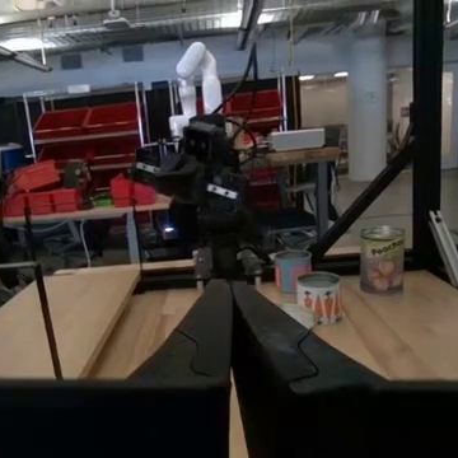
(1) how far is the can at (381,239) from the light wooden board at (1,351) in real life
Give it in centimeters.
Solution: About 56.5 centimeters.
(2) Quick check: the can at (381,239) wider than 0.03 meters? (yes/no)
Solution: Yes
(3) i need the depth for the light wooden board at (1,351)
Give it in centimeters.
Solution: Estimated at 49.7 centimeters.
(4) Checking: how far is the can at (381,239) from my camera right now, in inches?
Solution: Looks like 25.6 inches.
